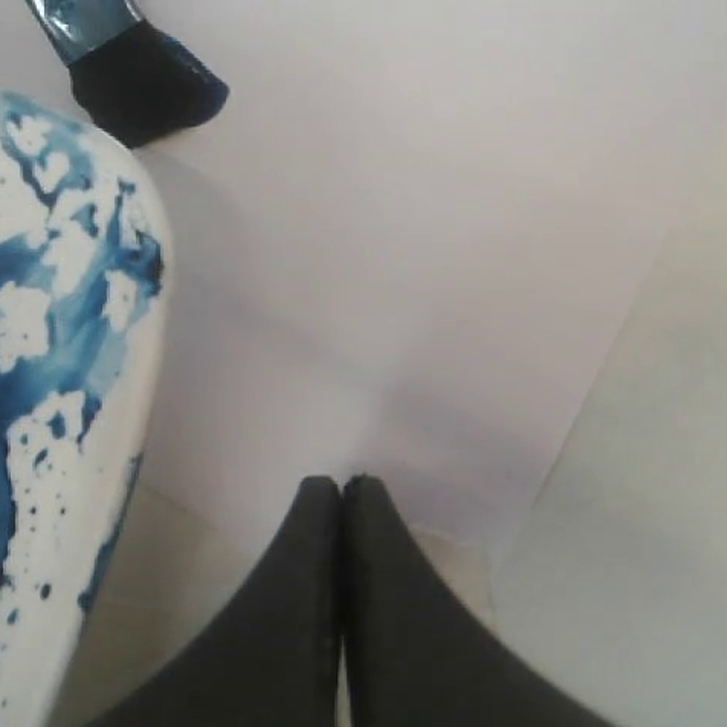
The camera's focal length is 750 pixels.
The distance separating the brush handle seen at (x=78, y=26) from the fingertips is 12.5 cm.
